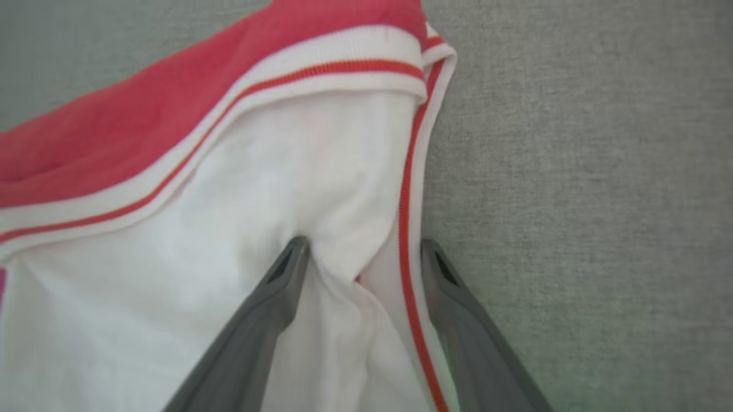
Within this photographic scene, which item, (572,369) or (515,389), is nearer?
(515,389)

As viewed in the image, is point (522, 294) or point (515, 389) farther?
point (522, 294)

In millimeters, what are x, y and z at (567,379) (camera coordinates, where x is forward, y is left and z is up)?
(88, -65, -49)

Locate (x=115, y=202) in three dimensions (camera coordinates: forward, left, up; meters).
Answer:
(0.115, 0.105, 0.011)

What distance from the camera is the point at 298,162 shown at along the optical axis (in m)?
0.102

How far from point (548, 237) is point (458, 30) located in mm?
88

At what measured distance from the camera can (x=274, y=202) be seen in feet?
0.342

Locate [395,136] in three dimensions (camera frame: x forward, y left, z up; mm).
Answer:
(95, -10, 31)

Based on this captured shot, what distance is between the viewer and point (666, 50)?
9.3cm

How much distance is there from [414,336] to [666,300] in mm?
80

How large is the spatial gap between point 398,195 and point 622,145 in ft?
0.253

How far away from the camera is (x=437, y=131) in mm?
107

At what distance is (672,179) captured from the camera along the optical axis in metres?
0.088

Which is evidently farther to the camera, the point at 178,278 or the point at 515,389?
the point at 178,278

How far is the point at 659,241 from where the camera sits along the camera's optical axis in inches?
3.41

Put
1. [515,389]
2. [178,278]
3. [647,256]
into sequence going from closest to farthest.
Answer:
[515,389], [647,256], [178,278]

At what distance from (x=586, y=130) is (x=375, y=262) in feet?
0.283

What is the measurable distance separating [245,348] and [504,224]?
3.44 inches

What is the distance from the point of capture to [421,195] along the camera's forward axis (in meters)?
0.101

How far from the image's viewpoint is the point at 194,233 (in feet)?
0.359

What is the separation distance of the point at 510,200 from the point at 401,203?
38 millimetres

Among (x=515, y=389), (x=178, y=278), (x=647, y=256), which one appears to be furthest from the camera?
(x=178, y=278)

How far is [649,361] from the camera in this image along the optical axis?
0.275 feet
